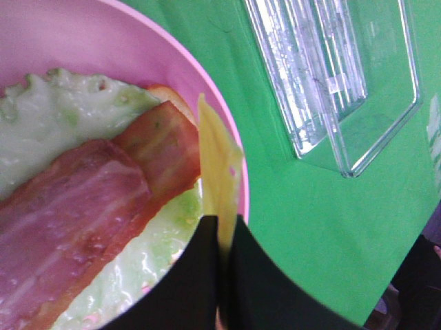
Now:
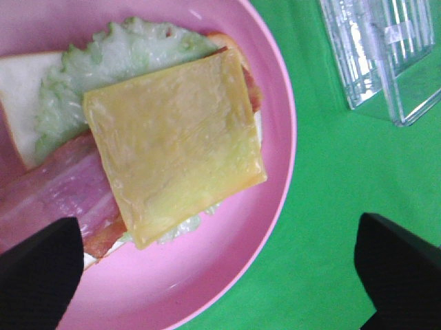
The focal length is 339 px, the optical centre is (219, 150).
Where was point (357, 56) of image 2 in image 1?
[301, 108]
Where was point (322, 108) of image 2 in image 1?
[270, 159]
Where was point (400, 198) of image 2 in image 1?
[349, 244]
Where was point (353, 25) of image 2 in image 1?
[295, 78]
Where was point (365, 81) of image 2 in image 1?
[308, 129]
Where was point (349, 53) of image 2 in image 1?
[293, 105]
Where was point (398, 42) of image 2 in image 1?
[336, 93]
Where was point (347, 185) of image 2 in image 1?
[299, 236]
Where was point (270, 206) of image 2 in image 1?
hidden
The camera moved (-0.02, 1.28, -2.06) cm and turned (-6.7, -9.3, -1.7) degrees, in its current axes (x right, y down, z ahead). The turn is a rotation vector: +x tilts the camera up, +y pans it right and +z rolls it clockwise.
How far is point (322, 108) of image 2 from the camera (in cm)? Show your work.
Match in image 1: (270, 159)
Lens distortion: small
With the camera's turn undone = (270, 159) rotated by (6.7, 9.3, 1.7) degrees = (329, 121)
Parallax in y = 121 − 108 = 13 px
Pixels from centre = 121 − 150 = -29 px
Depth = (focal length × move down − pixels from centre × move ahead) ÷ parallax = (339 × 1.28 − (-29) × (-2.06)) ÷ 13 = (433.92 − 59.74) ÷ 13 = 374.18 ÷ 13 = 28.8 cm
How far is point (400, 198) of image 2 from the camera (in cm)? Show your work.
Match in image 1: (349, 244)
Lens distortion: small
With the camera's turn undone = (349, 244) rotated by (6.7, 9.3, 1.7) degrees = (410, 213)
Parallax in y = 213 − 198 = 15 px
Pixels from centre = 213 − 150 = 63 px
Depth = (focal length × move down − pixels from centre × move ahead) ÷ parallax = (339 × 1.28 − 63 × (-2.06)) ÷ 15 = (433.92 − (-129.78)) ÷ 15 = 563.7 ÷ 15 = 37.6 cm
